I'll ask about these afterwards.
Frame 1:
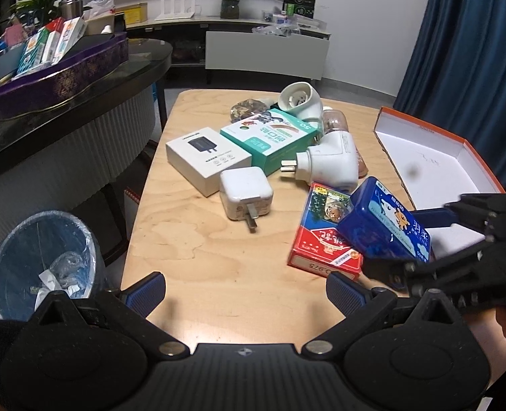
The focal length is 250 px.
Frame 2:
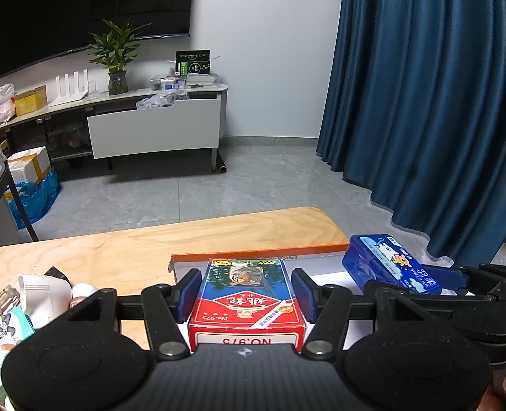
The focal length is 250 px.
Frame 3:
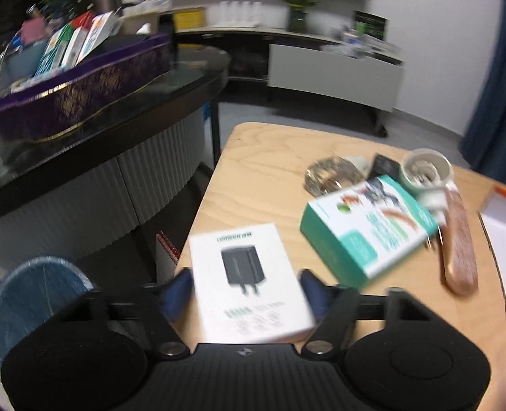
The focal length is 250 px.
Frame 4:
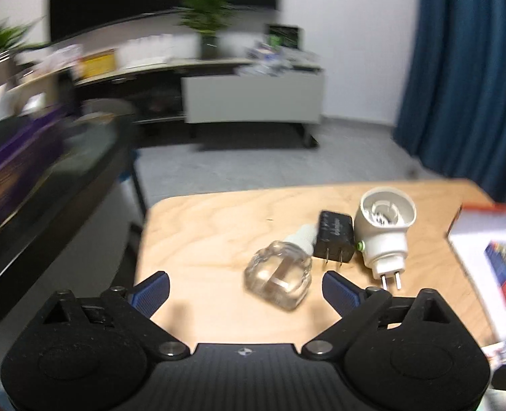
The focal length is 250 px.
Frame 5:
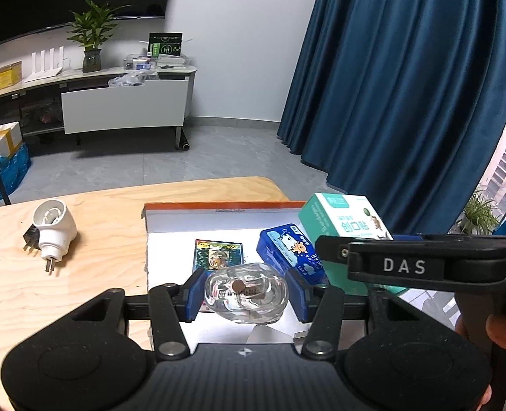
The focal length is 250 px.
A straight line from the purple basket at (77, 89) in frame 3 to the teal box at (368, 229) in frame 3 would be 28.9 centimetres long.
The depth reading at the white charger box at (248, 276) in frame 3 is 14.1 centimetres.
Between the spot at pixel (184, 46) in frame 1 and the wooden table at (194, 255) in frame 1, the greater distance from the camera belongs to the spot at pixel (184, 46) in frame 1.
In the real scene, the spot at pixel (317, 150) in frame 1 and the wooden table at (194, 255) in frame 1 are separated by 14.5 centimetres, point to point.
